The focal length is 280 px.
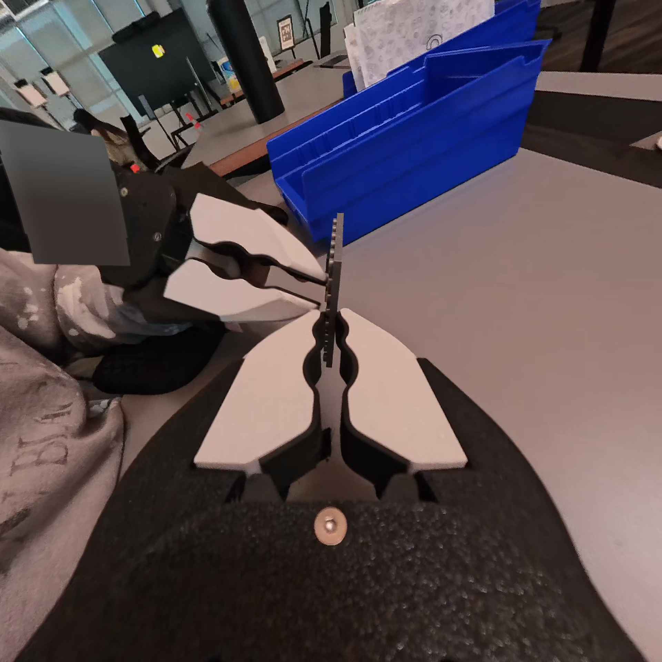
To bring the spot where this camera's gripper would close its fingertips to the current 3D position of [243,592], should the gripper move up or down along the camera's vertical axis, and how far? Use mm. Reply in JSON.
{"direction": "down", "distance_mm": 48}

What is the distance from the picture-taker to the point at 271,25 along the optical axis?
4.851m

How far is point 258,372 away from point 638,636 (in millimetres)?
176

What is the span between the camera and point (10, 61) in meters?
4.185

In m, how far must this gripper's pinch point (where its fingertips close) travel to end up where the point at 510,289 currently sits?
0.170

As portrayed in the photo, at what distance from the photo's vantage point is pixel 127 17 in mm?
4248

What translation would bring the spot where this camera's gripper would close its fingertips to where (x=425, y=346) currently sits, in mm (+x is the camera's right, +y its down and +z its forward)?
(75, 21, 77)

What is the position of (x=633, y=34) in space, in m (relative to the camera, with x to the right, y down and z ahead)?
(2.434, -2.382, 2.235)

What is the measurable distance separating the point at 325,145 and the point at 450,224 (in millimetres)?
262

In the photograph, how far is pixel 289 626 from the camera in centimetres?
3.9

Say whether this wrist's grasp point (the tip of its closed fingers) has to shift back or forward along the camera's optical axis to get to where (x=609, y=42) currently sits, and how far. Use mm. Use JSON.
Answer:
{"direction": "forward", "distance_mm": 2162}

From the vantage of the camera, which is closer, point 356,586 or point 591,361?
point 356,586

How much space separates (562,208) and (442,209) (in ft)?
0.372

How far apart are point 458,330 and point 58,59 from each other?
7.342 meters

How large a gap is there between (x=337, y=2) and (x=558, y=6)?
11.643 ft

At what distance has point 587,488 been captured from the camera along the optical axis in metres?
0.137

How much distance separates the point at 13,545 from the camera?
0.552ft

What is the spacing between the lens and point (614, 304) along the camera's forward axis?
19.1 cm

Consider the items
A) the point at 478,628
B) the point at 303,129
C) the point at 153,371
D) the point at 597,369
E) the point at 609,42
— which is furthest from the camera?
the point at 609,42

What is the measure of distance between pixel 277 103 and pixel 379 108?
49.1 centimetres

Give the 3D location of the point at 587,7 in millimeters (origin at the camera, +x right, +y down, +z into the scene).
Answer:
(2847, -3585, 3080)

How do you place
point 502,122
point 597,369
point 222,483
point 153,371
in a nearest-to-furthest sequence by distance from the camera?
point 222,483, point 597,369, point 153,371, point 502,122

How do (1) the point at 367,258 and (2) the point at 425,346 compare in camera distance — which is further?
(1) the point at 367,258

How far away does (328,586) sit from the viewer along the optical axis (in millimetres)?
43

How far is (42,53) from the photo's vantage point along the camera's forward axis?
426.1 centimetres

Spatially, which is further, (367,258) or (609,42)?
(609,42)

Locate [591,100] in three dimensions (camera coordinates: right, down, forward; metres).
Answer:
(0.351, -0.311, 0.375)
